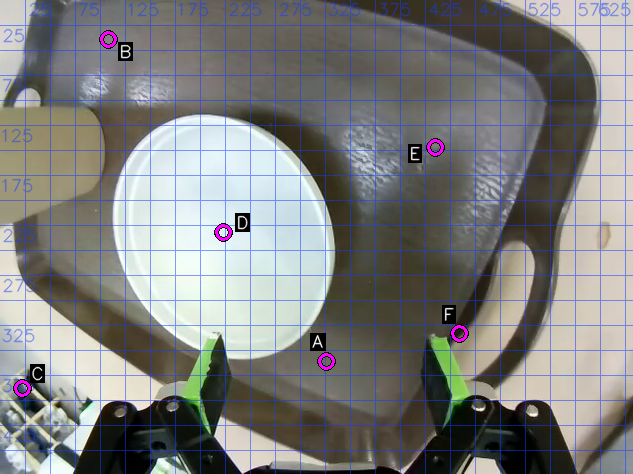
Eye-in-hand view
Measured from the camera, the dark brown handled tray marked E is 16.7 cm away.
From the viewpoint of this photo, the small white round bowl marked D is 20.0 cm away.
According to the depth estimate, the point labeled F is 19.2 cm from the camera.
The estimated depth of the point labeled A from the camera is 22.5 cm.
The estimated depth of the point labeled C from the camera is 215.6 cm.
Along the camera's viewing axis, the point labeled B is 19.4 cm out.
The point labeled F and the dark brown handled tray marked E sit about 10.4 cm from each other.
